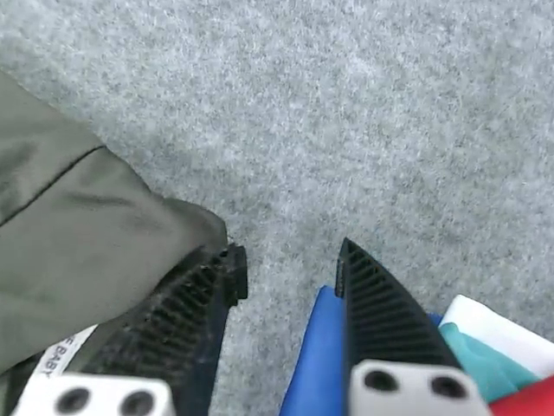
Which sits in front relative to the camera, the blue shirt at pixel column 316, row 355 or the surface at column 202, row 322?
The surface at column 202, row 322 is nearer.
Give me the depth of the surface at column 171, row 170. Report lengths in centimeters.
Estimated at 16.4 cm.
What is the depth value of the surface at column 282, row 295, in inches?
Estimated at 6.7 in.
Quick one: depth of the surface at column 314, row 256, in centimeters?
The depth is 17.2 cm.
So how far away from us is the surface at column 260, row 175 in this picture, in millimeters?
That's 169 mm.
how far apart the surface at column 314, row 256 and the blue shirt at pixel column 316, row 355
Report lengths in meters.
Around 0.040 m, point to point.
